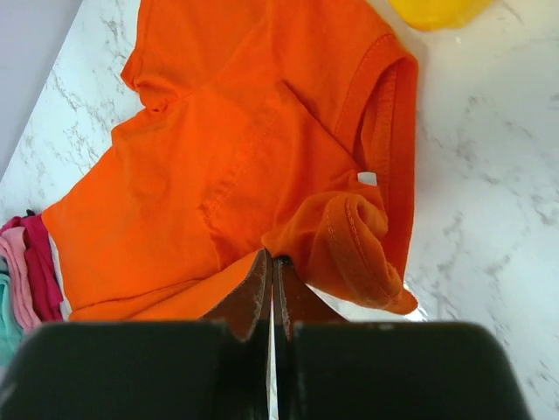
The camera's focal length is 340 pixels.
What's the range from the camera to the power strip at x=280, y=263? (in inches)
can't see any power strip
Please compute the straight-line distance between the shirt at x=244, y=149 and point x=465, y=359. (in inches)
11.1 inches
